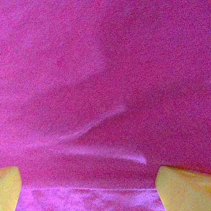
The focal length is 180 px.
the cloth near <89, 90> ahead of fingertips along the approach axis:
0.5 in
